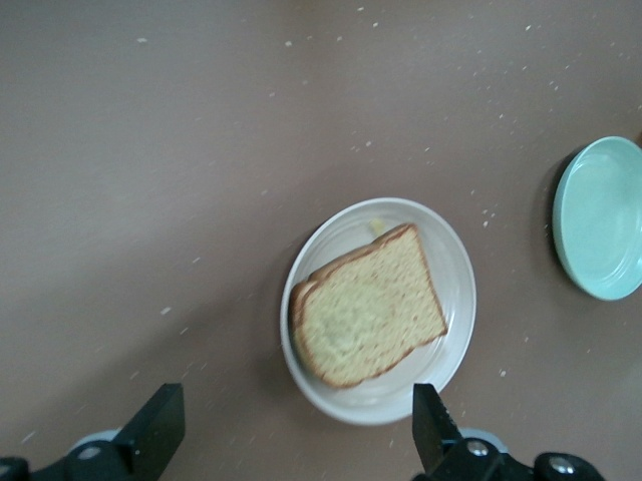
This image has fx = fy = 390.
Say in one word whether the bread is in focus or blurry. Focused
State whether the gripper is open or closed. It is open.
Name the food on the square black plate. The plate with food on it is round and white, not square and black, and it holds sliced bread.
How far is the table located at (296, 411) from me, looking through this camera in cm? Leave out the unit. 33.6
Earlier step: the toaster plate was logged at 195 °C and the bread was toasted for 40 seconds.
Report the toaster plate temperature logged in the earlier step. 195 °C
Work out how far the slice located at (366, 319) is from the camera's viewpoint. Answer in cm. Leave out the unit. 33.7
